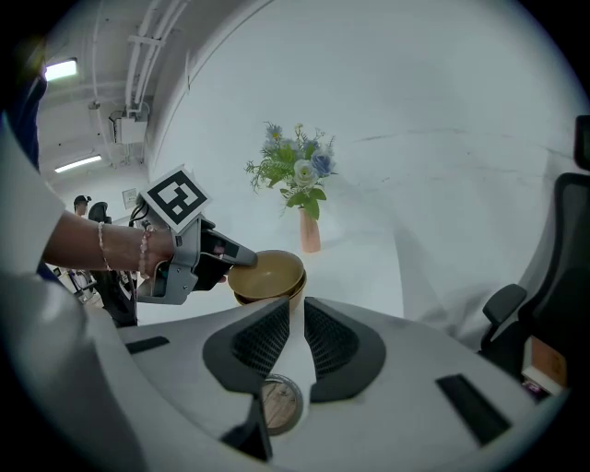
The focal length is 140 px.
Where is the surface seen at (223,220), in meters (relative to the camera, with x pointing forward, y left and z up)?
(0.944, 0.537, 0.075)

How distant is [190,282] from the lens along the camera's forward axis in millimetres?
145

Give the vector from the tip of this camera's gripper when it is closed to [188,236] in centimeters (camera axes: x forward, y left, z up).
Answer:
(2.8, 11.6, 4.7)

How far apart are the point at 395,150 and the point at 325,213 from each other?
0.315 metres

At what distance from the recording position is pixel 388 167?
35.6 cm

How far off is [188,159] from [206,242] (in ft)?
4.631

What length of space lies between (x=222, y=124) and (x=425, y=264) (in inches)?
47.24

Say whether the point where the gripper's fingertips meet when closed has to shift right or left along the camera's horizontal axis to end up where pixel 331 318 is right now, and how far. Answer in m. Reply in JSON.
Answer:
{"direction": "right", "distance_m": 0.028}

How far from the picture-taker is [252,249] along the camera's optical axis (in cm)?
50.3

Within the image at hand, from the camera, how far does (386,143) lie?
0.334 m

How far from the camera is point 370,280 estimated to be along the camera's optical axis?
249 mm

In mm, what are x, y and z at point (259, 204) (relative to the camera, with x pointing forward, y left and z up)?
(690, 193, 137)

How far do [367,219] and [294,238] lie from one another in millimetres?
275

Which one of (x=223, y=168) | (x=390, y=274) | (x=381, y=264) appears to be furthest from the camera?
(x=223, y=168)

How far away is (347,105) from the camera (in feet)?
1.134

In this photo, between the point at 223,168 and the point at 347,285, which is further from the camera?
the point at 223,168

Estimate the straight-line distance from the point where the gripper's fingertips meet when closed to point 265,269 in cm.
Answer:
14.3

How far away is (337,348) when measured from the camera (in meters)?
0.067

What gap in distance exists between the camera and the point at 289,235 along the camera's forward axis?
1.913ft

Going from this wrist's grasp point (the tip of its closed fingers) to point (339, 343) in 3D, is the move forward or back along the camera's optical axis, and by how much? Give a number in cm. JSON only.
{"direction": "back", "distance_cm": 4.0}

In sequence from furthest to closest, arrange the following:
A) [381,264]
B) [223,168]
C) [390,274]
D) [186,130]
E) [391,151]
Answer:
[186,130] → [223,168] → [391,151] → [381,264] → [390,274]

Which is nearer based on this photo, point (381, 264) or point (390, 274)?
point (390, 274)

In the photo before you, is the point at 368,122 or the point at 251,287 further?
the point at 368,122

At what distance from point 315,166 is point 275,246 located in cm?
34.7

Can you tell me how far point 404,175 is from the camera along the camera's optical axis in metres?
0.340

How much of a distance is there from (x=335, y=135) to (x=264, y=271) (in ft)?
1.527

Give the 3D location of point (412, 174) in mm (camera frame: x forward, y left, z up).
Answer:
(326, -341, 167)
